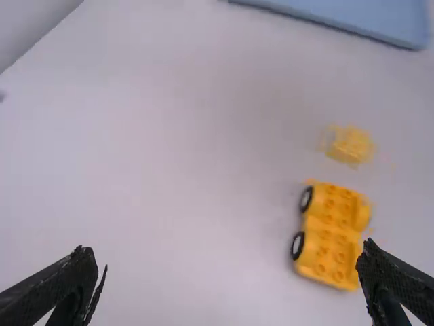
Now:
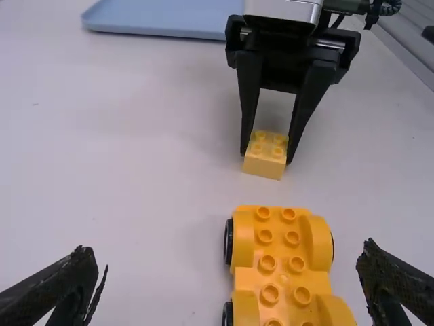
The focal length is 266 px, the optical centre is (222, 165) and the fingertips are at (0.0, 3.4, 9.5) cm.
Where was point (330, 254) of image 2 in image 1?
[366, 223]
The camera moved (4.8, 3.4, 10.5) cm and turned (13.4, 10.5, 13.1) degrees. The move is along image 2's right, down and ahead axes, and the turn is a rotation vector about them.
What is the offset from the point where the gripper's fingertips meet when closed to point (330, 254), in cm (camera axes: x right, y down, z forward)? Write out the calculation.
In image 1: (366, 223)
Lens distortion: small
Without the rotation = (366, 223) rotated by (-13.4, -10.5, -13.1) degrees = (331, 255)
Parallax in x = 331 − 330 = 1 px, too small to triangulate
Estimated depth ≈ 14.5 cm
Right of the camera = (x − centre x) × depth ÷ focal length = (330 − 222) × 14.5 ÷ 266 = 5.9 cm
Down from the camera = (y − centre y) × depth ÷ focal length = (254 − 165) × 14.5 ÷ 266 = 4.9 cm
From the fingertips = (right, down, depth) − fingertips = (5.9, 4.9, 14.5) − (0.0, 3.4, 9.5) = (5.9, 1.5, 5.0) cm
Between the fingers? no
